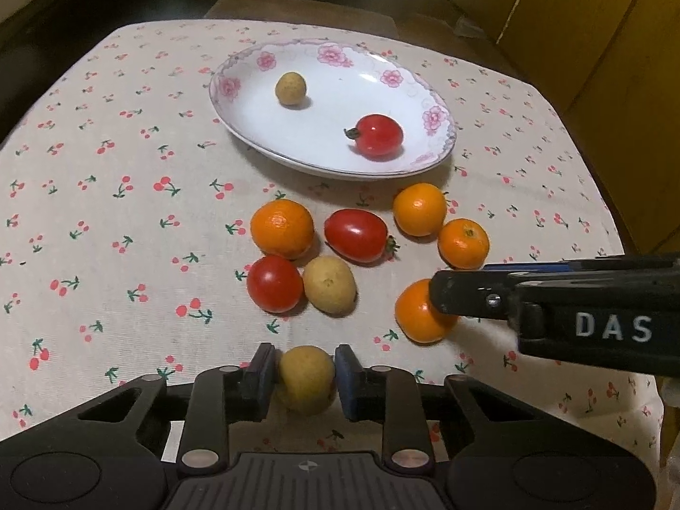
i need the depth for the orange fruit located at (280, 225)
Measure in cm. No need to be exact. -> approx. 18 cm
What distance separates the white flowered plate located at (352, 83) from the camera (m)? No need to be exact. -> approx. 0.29 m
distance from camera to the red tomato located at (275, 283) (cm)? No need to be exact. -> approx. 17 cm
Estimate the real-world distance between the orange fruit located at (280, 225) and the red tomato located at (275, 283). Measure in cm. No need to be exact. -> approx. 3 cm
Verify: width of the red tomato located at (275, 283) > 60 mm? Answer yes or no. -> no
